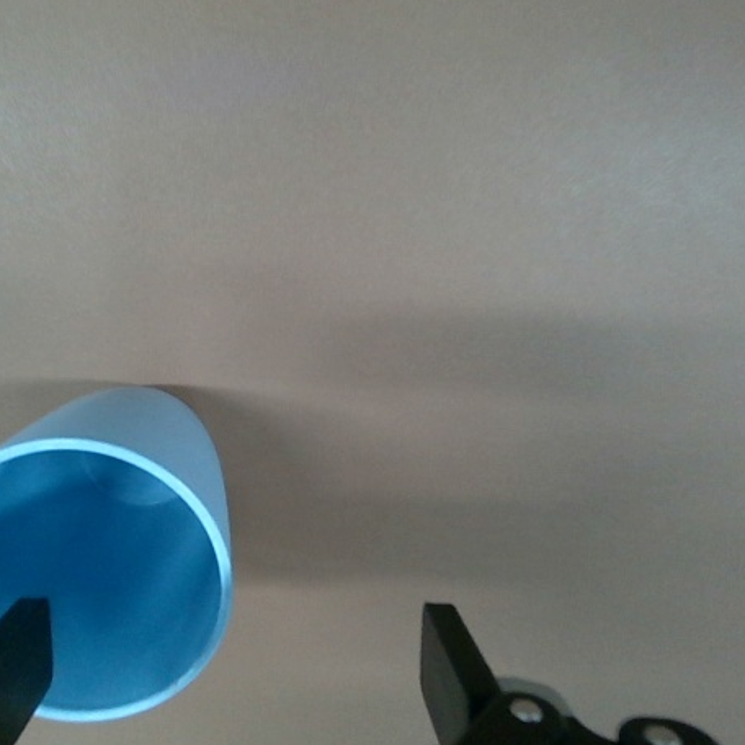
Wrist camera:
### Should you shift left or right to be lined up with the light-blue cup?
Left, as far as I can tell.

### Report the distance the light-blue cup lies ahead of the fingertips along the gripper's heading. A rough figure will do.
Roughly 86 mm.

